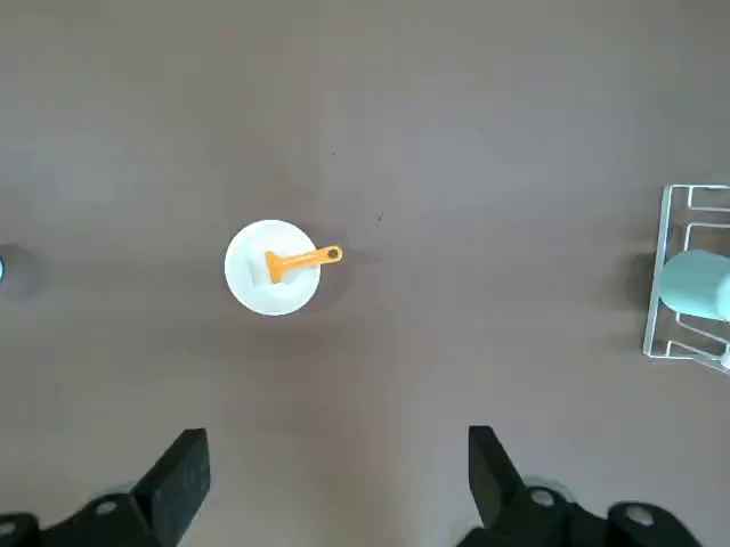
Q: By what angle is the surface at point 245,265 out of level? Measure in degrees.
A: 51 degrees
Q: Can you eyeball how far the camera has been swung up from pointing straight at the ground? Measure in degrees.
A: 9 degrees
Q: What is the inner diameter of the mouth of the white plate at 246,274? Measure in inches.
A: 4 inches
